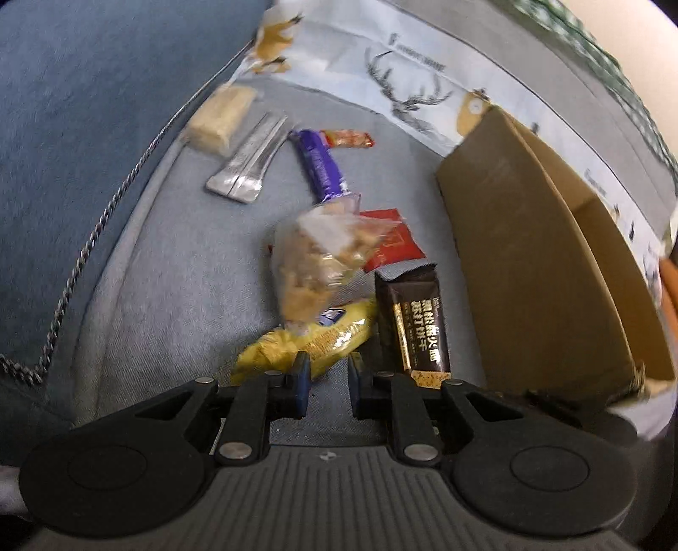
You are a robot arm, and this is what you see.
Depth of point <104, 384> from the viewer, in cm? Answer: Roughly 13.0 cm.
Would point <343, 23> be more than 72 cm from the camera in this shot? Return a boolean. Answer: False
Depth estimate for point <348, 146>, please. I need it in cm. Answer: Roughly 33.4 cm.
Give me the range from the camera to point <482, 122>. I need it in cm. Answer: Roughly 31.6 cm.
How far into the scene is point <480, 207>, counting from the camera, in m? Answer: Roughly 0.300 m.
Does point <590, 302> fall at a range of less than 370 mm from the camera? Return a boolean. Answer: True
